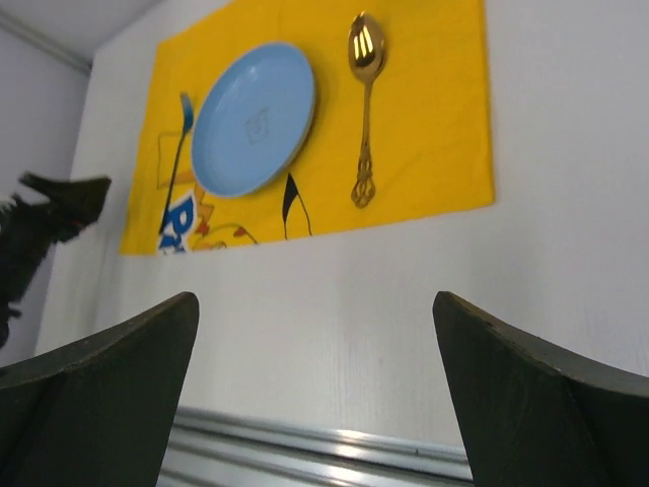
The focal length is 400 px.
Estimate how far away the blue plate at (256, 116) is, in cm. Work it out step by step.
Actual span ≈ 19.7 cm
Opposite edges: (217, 195), (291, 46)
Span in the image = sqrt((291 - 217)^2 + (195 - 46)^2) = 166 px
Depth = focal length * actual span / span in the image = 400 * 19.7 / 166 = 47.5 cm
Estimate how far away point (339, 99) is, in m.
0.433
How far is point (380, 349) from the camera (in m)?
0.341
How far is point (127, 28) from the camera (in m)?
0.816
